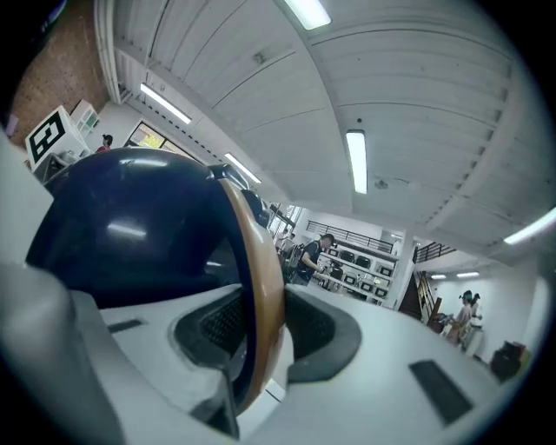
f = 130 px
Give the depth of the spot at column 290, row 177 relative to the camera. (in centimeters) about 304.2cm
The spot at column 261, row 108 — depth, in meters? about 1.517m
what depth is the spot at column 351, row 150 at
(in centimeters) about 124.7cm
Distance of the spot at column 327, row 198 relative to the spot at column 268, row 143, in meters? about 1.949m
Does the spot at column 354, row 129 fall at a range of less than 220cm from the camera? yes
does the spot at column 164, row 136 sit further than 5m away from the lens no
